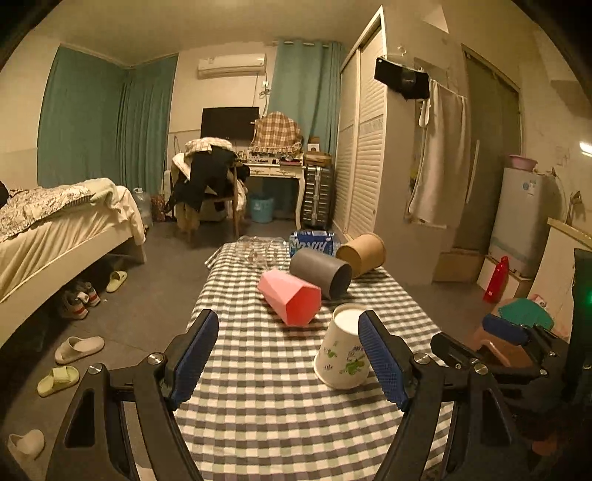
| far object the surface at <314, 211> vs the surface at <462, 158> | surface at <314, 211> |
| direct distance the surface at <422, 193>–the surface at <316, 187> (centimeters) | 127 |
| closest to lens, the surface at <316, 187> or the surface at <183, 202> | surface at <183, 202> |
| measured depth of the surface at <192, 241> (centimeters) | 198 |
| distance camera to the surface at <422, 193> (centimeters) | 123 |
